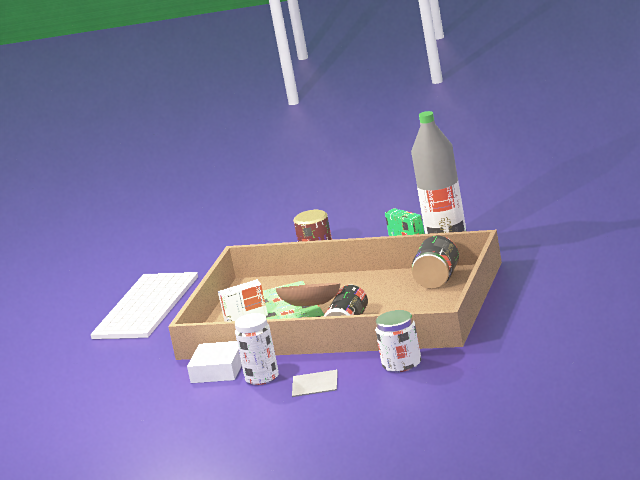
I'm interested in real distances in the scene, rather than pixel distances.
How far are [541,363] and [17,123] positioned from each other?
238.6 cm

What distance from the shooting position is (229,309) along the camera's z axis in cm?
477.3

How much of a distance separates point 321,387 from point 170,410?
0.974ft

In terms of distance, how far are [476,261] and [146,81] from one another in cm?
188.1

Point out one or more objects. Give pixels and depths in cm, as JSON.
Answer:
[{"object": "bottle", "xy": [437, 179], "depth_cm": 490.1}, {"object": "bowl", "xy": [308, 294], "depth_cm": 467.1}]

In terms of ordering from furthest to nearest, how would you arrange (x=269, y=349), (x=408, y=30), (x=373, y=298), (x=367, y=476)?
(x=408, y=30) > (x=373, y=298) > (x=269, y=349) > (x=367, y=476)

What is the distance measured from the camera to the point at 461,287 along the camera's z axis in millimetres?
4797

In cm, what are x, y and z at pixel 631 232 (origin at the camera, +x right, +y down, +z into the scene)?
(65.6, -1.6, 491.5)

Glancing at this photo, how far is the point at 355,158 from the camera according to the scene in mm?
5635

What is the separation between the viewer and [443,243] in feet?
15.830

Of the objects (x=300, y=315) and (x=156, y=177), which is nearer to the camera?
(x=300, y=315)

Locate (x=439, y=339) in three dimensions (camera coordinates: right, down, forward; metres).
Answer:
(0.233, 0.194, 4.544)

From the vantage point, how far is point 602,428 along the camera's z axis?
4122mm

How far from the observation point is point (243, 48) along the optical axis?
6646mm

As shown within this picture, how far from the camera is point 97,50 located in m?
6.888

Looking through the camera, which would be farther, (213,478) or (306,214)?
(306,214)

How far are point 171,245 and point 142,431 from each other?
0.943 metres

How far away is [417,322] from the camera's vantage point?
14.901ft
